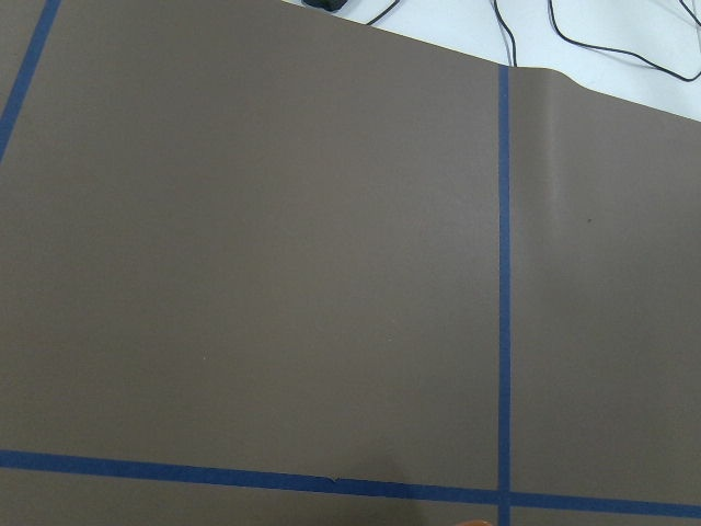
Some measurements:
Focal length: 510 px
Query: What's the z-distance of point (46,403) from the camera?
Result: 323 mm.
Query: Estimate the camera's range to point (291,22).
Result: 454 mm.
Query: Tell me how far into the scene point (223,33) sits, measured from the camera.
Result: 433 mm.
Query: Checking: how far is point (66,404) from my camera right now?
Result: 325 mm.
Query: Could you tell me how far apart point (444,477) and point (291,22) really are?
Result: 401 mm.
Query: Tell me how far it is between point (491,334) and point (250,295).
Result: 198 mm.
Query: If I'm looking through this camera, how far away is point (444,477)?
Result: 376 mm.
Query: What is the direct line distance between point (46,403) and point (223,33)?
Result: 318 mm.
